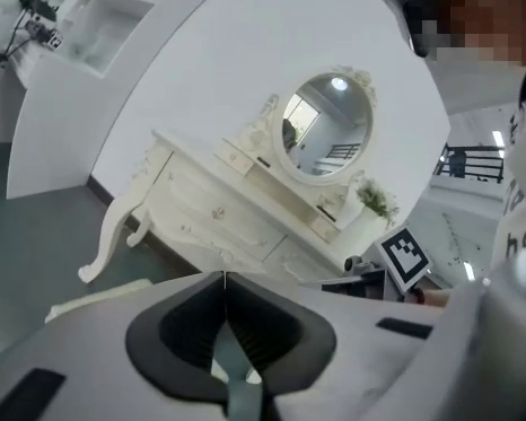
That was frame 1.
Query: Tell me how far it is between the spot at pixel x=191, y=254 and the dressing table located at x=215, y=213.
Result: 70.7 centimetres
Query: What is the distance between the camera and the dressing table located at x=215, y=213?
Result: 44.2 centimetres
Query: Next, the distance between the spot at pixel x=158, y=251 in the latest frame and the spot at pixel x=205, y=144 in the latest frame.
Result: 74.9 centimetres
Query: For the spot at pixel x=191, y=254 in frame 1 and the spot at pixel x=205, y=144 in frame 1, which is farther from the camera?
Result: the spot at pixel x=191, y=254 in frame 1
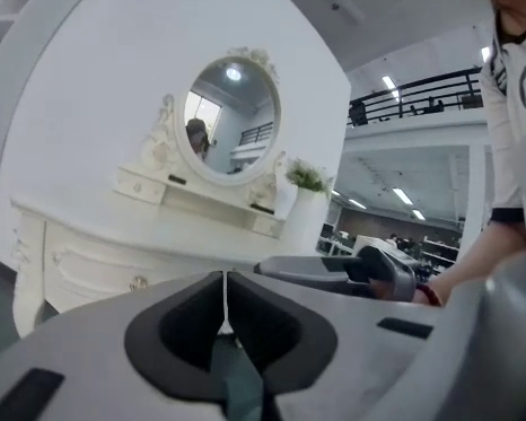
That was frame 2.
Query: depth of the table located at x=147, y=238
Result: 24.9 centimetres
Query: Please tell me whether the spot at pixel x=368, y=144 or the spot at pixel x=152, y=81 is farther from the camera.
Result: the spot at pixel x=368, y=144
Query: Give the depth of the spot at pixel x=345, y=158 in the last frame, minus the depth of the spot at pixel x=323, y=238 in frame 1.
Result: 280.6 centimetres
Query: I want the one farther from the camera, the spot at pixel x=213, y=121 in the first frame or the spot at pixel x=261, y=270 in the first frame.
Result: the spot at pixel x=213, y=121 in the first frame
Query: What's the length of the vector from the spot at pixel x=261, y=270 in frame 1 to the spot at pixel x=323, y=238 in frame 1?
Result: 41.9 centimetres
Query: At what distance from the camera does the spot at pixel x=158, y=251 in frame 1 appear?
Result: 96.7 centimetres
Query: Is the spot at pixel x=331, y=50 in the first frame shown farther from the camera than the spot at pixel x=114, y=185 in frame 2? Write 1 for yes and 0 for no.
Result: 1
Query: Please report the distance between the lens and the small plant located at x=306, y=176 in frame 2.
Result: 66.8 centimetres
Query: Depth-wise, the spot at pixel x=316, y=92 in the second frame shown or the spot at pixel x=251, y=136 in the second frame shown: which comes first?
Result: the spot at pixel x=251, y=136 in the second frame shown
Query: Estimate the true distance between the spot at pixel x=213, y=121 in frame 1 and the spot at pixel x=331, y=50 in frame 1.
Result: 77.6 centimetres
